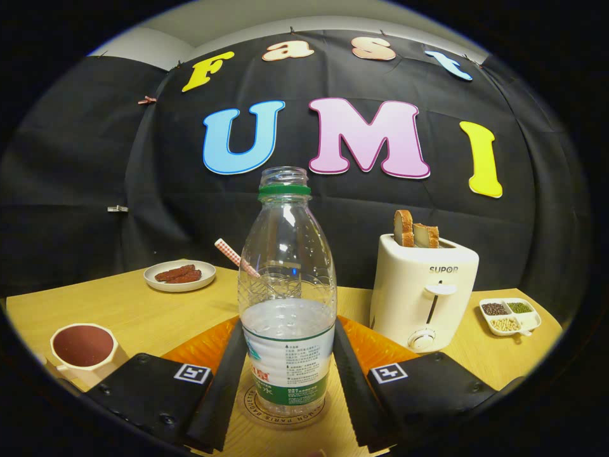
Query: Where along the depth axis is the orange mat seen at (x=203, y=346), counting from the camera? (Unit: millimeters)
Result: 86
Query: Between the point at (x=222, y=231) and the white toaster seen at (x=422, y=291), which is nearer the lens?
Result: white toaster seen at (x=422, y=291)
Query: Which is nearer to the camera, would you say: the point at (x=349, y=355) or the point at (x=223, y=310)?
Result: point at (x=349, y=355)
